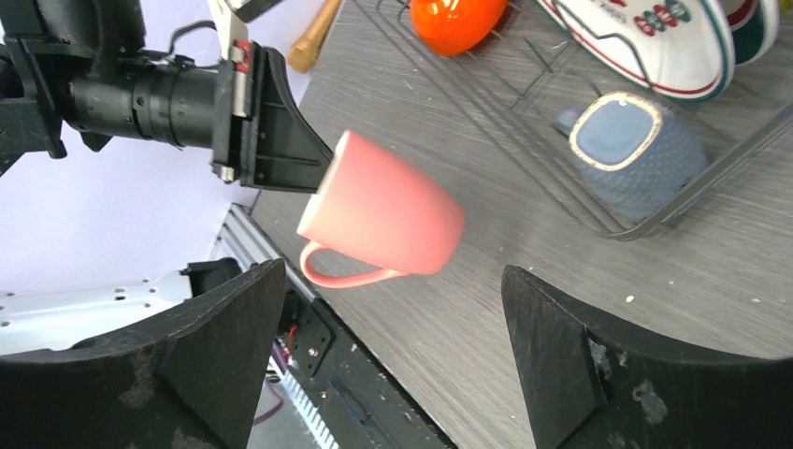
If this photo were mirrored left-to-right, would the small grey-blue mug @ x=637, y=149 then appear to the right of the pink mug @ x=383, y=217?
=> no
If the small grey-blue mug @ x=637, y=149 and the pink mug @ x=383, y=217 traded places in a tray, with the pink mug @ x=383, y=217 moving to where the small grey-blue mug @ x=637, y=149 is, which way in the image would the pink mug @ x=383, y=217 move, right or left?
=> right
To keep the part of the white teal-rimmed plate @ x=678, y=33 in the shot while discarding one half, left or right, which half goes?
=> left
If the robot kept only the right half of the image, would the part of the white teal-rimmed plate @ x=678, y=33 still be visible?
=> yes
